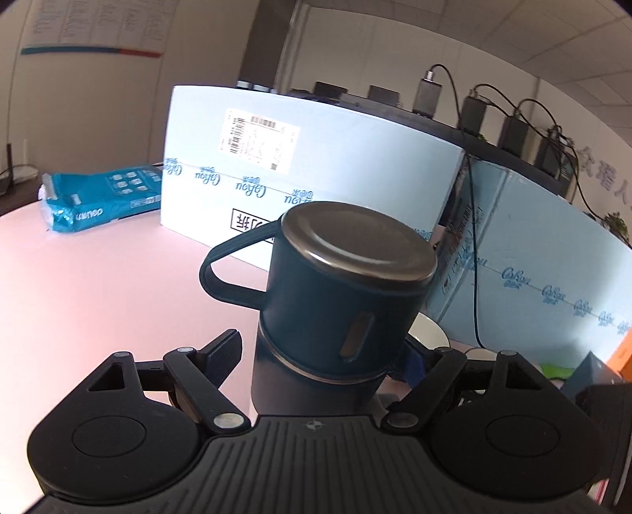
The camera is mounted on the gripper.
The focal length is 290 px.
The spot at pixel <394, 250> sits 0.10 metres from the camera.
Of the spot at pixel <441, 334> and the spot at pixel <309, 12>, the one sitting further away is the spot at pixel <309, 12>.
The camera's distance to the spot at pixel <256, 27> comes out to 2.40 metres.
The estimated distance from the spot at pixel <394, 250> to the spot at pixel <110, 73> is 2.09 metres.
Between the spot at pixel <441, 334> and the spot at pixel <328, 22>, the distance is 4.41 metres.
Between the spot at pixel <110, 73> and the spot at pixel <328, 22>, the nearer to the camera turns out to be the spot at pixel <110, 73>.
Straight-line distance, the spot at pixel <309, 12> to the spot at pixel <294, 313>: 4.68 metres.
